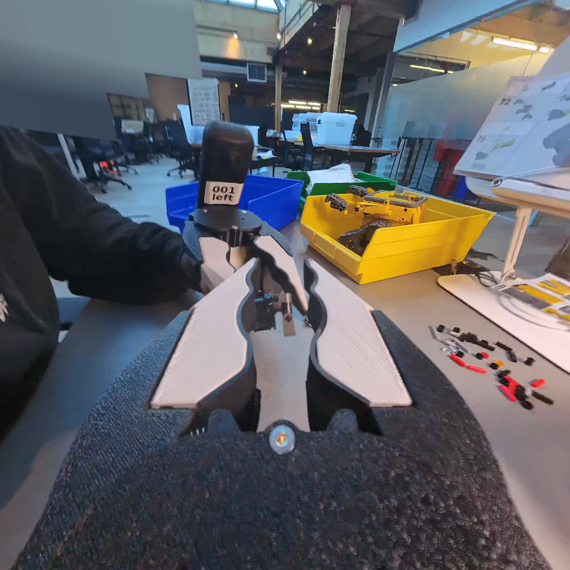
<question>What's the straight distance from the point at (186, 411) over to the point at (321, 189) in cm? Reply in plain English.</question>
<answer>Roughly 67 cm.</answer>
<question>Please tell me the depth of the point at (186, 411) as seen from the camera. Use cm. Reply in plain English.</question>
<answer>Around 6 cm.</answer>
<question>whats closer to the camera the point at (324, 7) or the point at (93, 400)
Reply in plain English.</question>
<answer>Should be the point at (93, 400).</answer>
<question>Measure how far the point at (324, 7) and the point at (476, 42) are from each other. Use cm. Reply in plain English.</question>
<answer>roughly 284 cm</answer>
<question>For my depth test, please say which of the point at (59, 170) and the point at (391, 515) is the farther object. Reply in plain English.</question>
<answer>The point at (59, 170), it's more distant.</answer>
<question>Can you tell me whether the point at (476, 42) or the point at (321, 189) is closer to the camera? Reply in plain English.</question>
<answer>the point at (321, 189)</answer>
